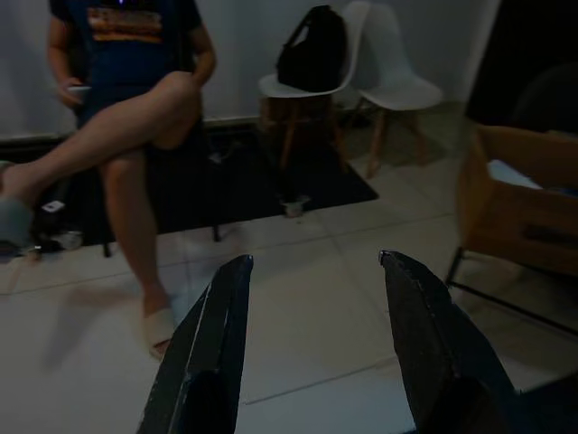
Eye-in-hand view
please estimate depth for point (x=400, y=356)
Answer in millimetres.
97
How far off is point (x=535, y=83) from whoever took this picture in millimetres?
906
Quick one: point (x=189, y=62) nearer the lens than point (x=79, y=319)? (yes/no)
No.
